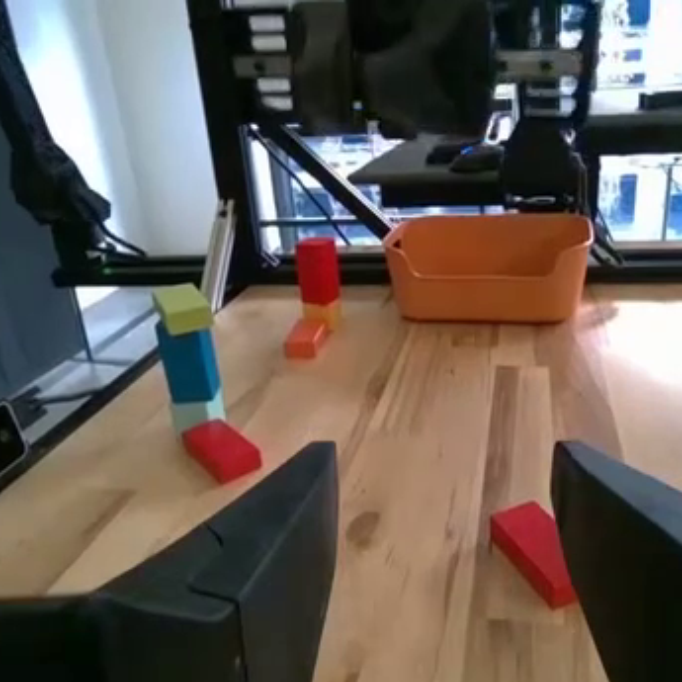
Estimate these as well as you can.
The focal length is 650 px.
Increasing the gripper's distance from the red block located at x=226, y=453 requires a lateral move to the right.
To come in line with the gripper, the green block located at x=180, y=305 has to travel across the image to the right.
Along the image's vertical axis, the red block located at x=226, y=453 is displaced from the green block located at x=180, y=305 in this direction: down.
